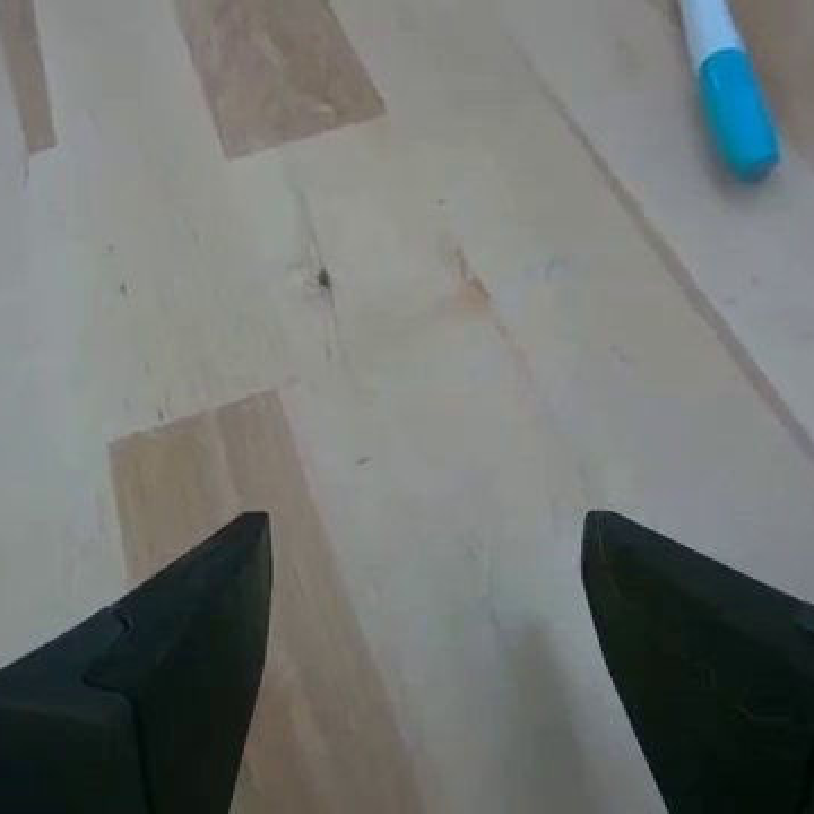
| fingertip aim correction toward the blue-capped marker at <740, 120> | 8.0cm to the right; 5.9cm up. |
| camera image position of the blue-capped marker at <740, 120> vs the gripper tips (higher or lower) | Higher. |
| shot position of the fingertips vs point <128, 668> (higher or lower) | Higher. |
